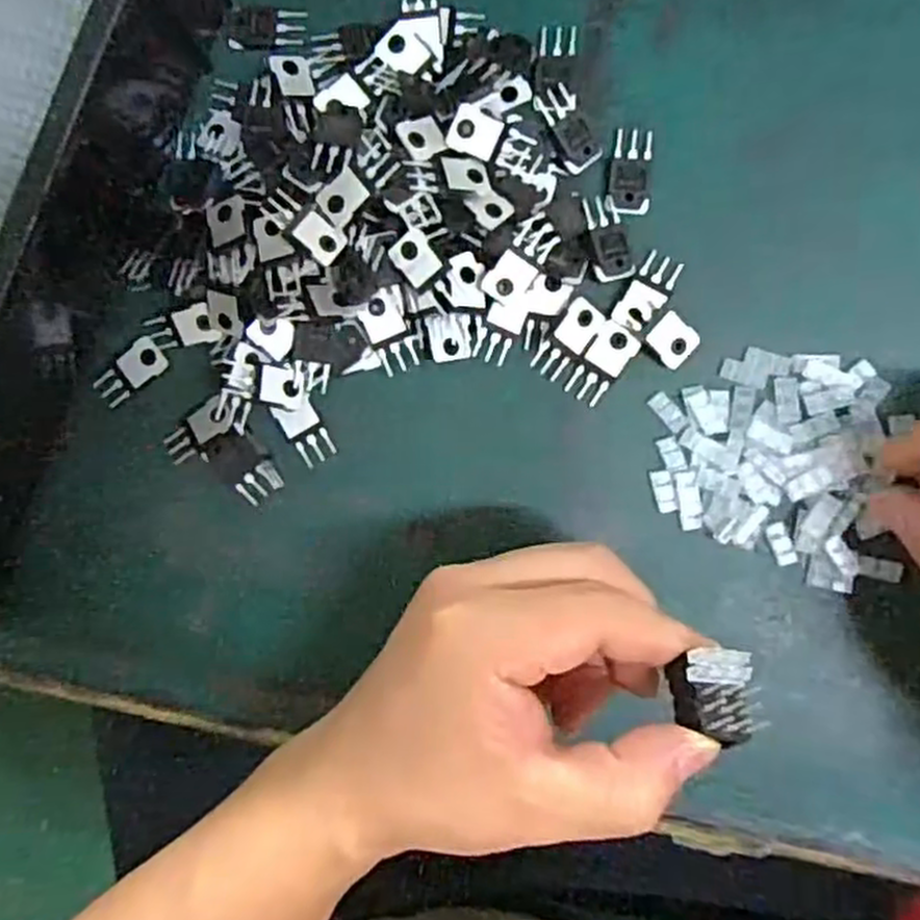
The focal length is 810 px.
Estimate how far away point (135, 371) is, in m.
0.32
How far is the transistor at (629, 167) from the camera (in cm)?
30.1
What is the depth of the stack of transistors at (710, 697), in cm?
23.8
